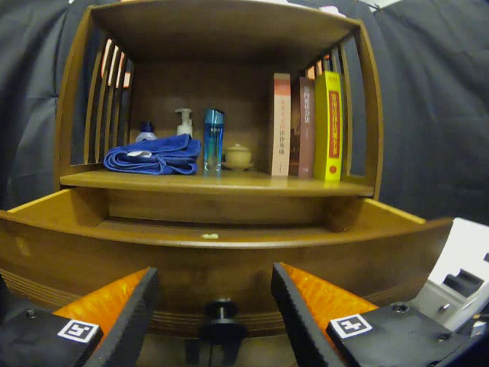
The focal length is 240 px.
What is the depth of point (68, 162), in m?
0.373
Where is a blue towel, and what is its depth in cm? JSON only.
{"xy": [173, 160], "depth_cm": 45.7}
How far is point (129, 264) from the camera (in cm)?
16.1
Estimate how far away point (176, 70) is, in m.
0.689
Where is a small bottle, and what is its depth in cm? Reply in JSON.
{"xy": [212, 114], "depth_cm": 63.6}
